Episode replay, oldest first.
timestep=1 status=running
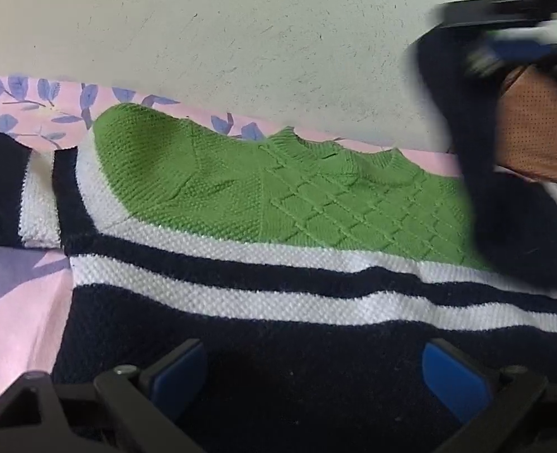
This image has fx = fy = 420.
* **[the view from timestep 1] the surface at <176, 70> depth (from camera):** 0.407 m.
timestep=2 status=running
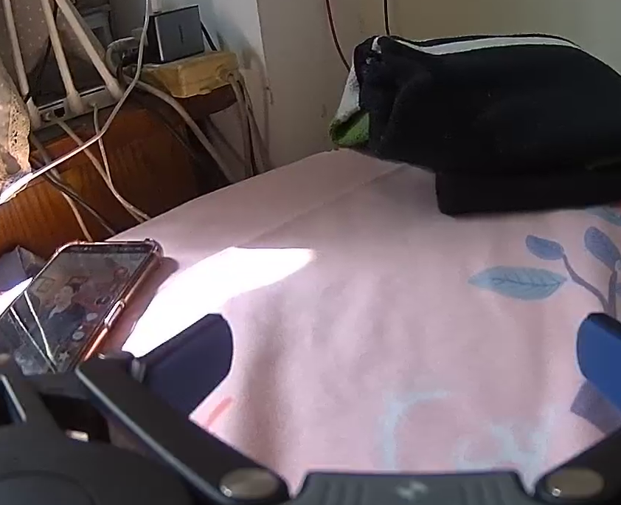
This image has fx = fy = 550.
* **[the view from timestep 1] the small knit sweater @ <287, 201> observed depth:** 0.286 m.
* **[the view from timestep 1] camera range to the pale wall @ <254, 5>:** 0.379 m.
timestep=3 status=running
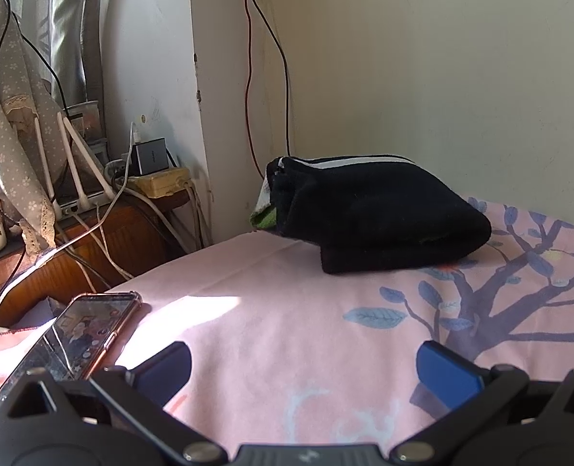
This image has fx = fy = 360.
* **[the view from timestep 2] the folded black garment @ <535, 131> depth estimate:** 0.307 m.
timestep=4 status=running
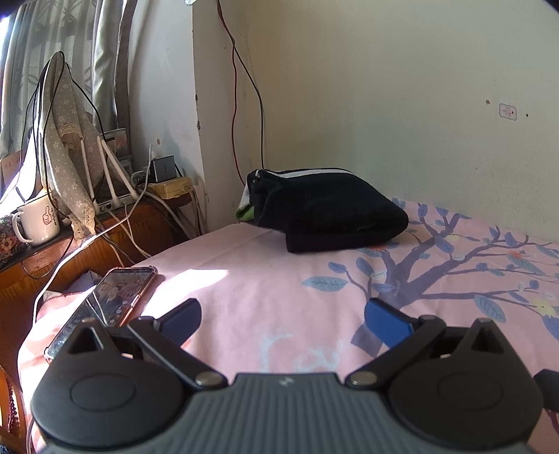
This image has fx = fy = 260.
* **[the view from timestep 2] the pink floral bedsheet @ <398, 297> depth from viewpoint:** 0.259 m.
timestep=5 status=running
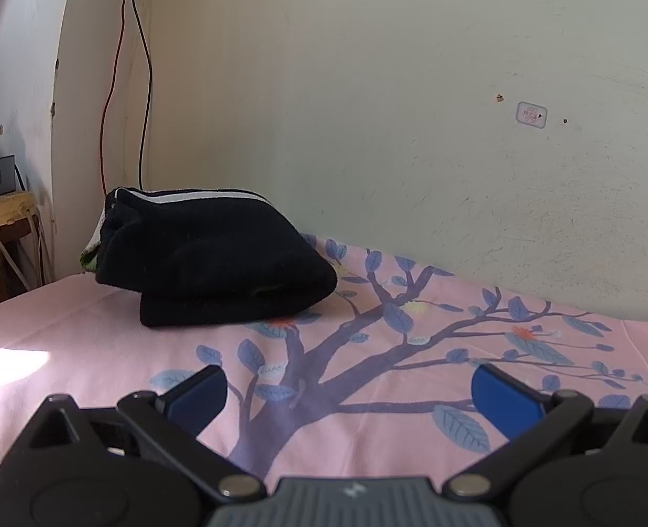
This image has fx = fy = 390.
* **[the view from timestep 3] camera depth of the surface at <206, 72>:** 0.539 m.
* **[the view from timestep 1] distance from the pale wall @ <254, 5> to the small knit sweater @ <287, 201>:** 0.228 m.
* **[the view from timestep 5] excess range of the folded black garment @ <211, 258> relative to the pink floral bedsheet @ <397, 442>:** 0.122 m.
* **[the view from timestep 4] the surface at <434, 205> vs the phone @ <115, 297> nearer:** The phone @ <115, 297>.
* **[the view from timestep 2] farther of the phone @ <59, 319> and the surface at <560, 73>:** The surface at <560, 73>.
